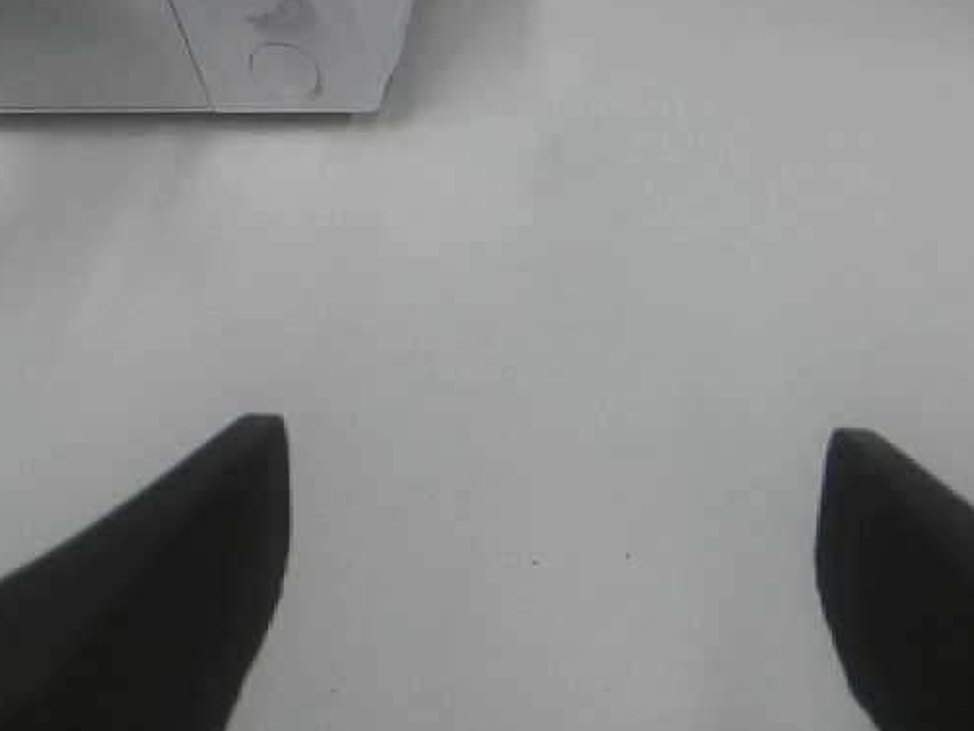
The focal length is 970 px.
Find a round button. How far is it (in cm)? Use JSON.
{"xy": [284, 69], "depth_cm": 51.5}
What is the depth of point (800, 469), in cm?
38.4
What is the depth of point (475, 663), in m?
0.343
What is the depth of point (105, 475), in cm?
40.2
